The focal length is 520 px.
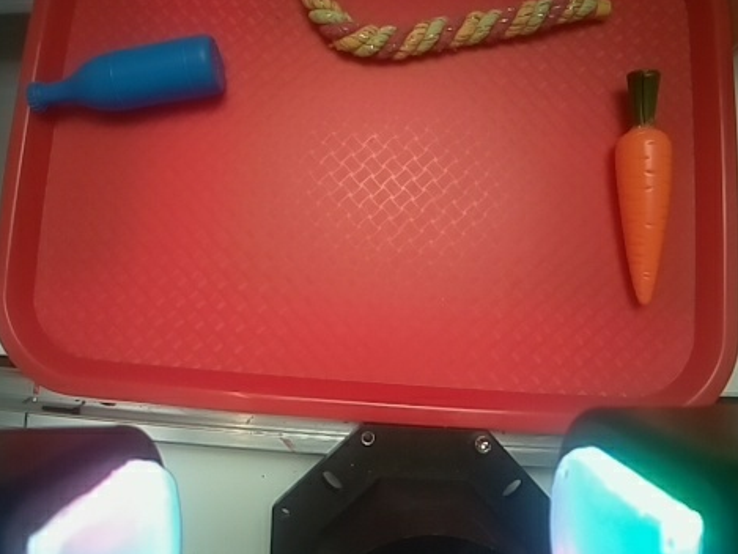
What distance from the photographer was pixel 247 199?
0.299 m

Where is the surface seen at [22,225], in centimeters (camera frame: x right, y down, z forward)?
(-20.2, -3.0, 28.9)

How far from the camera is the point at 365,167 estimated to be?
30.1 centimetres

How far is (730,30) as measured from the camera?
30.1cm

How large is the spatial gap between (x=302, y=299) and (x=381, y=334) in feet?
0.160

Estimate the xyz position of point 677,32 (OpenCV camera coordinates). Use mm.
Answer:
(191, -150, 308)

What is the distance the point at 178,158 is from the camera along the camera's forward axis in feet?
0.985

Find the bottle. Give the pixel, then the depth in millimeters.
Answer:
(131, 76), 274 millimeters

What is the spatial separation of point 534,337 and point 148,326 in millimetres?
220

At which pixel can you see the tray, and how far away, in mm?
(343, 369), 293 mm

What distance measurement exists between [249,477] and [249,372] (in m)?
0.059

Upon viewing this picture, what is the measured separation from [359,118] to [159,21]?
0.140m

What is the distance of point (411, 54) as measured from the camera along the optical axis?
301 mm

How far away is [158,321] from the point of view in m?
0.294

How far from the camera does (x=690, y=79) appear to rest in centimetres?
30.6

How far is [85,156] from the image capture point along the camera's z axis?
300 mm
